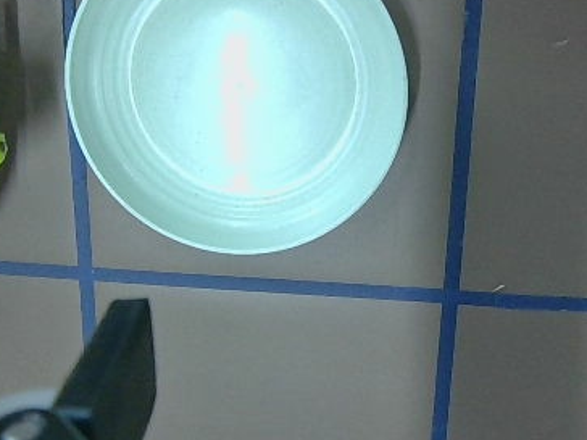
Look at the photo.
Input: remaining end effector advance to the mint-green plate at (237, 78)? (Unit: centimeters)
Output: About 29.3 cm
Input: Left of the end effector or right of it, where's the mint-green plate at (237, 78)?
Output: Left
